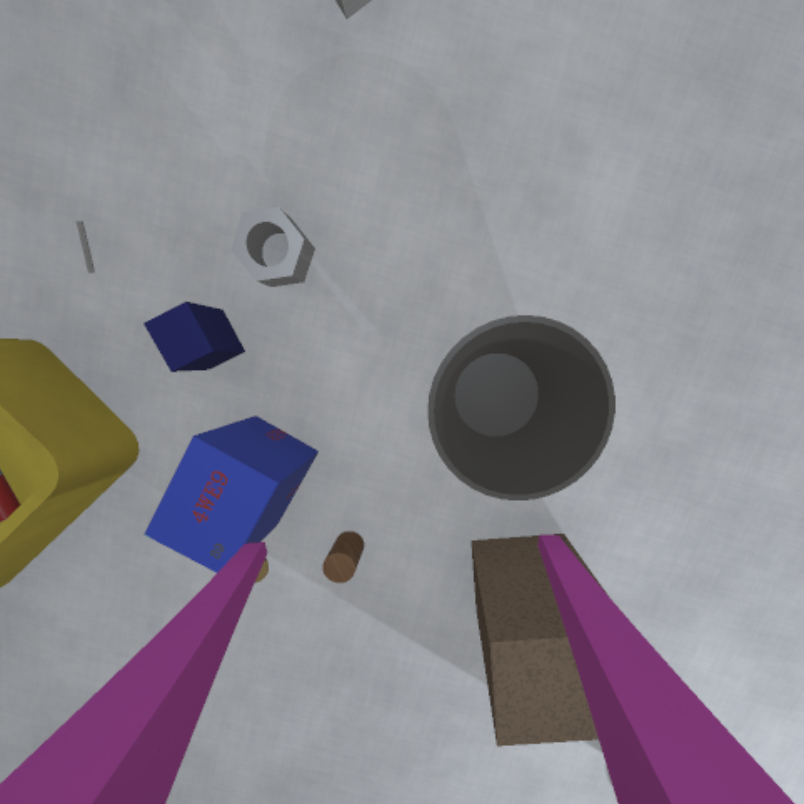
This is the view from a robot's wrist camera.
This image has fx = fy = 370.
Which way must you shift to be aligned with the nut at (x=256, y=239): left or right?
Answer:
left
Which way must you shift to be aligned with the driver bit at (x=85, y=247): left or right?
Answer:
left
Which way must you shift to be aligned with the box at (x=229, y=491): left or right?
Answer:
left
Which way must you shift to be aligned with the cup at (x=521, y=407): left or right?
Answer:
right
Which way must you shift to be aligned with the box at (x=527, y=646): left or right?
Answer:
right
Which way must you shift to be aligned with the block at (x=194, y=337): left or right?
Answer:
left
